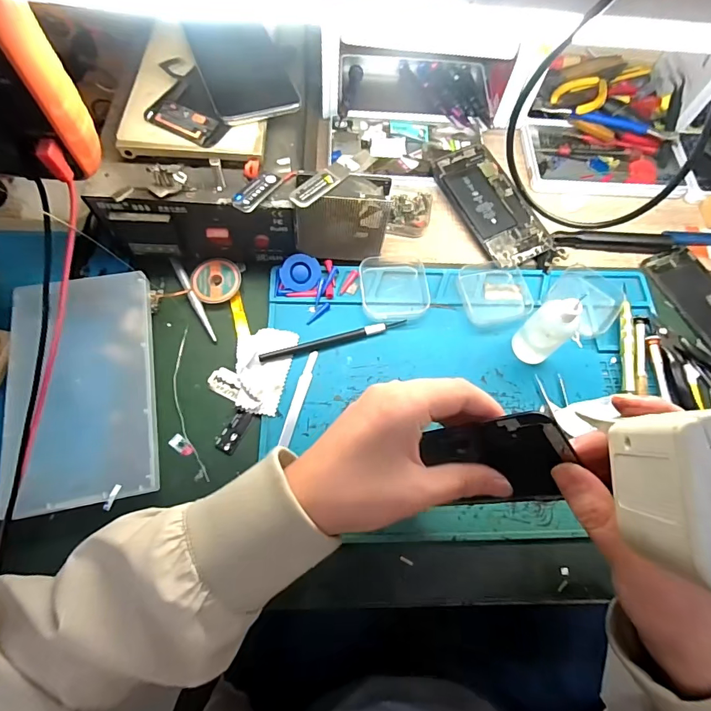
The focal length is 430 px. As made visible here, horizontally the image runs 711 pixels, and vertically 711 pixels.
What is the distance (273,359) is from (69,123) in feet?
0.693

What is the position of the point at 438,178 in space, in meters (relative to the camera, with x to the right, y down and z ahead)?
(0.089, -0.191, 0.461)

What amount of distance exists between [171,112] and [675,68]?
1.870ft

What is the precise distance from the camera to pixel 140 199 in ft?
1.107

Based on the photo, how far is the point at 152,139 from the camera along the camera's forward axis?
33.5 cm

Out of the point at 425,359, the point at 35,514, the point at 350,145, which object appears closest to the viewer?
the point at 35,514

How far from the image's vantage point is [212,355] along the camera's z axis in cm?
38.0

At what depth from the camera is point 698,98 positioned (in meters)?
0.488

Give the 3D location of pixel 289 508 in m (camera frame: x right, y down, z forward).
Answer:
(-0.035, 0.081, 0.227)

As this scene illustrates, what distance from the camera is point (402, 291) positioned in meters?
0.413

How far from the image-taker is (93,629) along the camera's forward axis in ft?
0.701

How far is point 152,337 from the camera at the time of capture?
1.229 ft

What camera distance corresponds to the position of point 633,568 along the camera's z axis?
8.37 inches

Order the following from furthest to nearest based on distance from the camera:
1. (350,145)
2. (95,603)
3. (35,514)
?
(350,145)
(35,514)
(95,603)

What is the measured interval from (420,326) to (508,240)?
0.139 metres

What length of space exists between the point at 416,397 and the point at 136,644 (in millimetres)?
190

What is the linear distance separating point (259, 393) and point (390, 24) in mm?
382

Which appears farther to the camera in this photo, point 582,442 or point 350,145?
point 350,145

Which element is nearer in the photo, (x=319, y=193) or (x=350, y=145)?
(x=319, y=193)

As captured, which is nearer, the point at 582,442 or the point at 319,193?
the point at 582,442

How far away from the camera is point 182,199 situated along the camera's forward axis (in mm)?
336

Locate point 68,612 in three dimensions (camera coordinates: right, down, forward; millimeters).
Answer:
(-146, 130, 217)

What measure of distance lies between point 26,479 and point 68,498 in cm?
3.1
